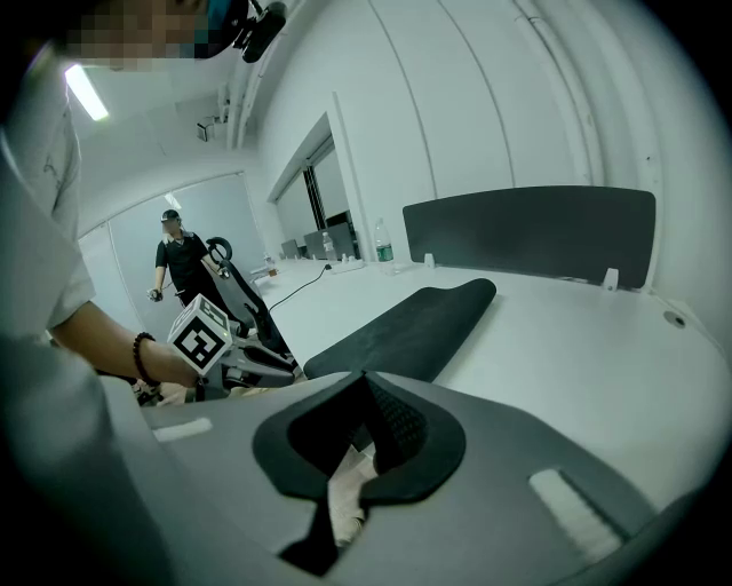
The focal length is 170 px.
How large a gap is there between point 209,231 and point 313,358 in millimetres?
2924

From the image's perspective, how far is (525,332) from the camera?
0.241 meters

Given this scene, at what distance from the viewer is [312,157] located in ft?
4.457

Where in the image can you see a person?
[177,264]

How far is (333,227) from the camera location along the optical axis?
108.5 centimetres

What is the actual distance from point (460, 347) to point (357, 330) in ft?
0.708

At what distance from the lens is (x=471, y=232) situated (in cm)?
48.6

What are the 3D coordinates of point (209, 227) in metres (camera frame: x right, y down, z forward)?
(-2.309, -0.912, 1.953)

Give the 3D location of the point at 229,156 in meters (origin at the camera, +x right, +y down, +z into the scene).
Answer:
(-2.121, -2.054, 1.850)

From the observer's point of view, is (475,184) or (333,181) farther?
(333,181)

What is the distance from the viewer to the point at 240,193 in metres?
2.117

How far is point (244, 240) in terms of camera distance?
2.297 metres

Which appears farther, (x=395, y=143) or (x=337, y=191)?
(x=337, y=191)

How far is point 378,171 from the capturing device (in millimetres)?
768

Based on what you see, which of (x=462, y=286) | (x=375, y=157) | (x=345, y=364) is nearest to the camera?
(x=345, y=364)

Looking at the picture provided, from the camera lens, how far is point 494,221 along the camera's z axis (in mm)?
417

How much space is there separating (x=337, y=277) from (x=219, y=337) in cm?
67.0

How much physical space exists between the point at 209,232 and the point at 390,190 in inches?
107.34
